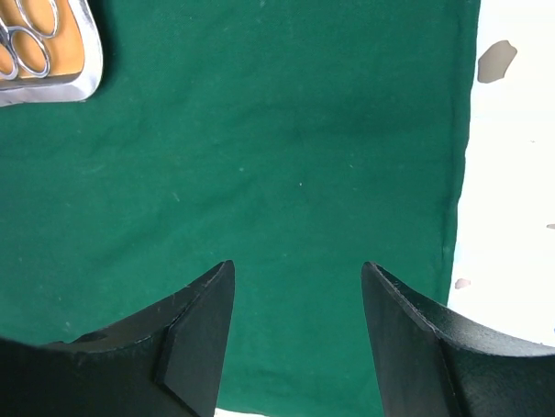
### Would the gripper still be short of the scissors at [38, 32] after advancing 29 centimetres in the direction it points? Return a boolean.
False

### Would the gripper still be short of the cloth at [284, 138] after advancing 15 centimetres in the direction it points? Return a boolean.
False

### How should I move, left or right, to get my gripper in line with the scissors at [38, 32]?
Left, no doubt.

